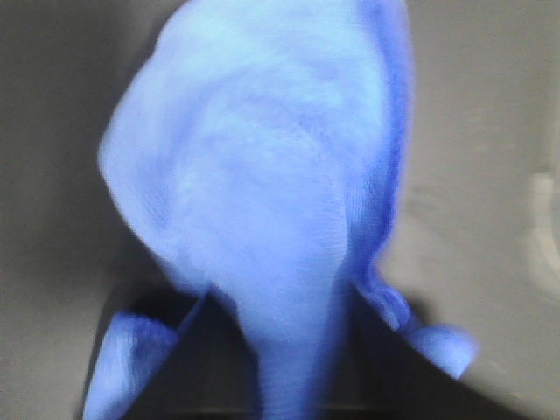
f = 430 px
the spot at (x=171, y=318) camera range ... 5.9 inches
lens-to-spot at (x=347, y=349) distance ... 3.7 inches
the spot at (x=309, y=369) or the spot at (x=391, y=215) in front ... the spot at (x=309, y=369)
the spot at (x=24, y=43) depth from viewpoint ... 5.1 inches
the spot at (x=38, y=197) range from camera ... 5.3 inches
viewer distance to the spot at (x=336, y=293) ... 4.6 inches
